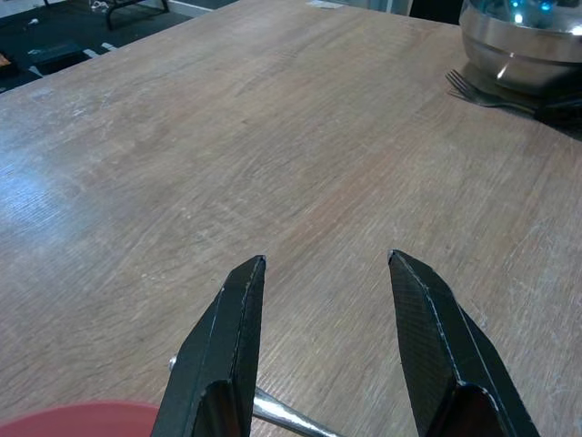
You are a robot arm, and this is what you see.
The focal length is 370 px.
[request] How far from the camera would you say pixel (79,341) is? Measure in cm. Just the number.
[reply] 20
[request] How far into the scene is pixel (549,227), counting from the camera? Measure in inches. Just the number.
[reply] 9
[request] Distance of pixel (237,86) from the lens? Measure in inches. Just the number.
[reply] 16
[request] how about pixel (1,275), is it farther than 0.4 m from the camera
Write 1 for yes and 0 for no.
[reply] 0
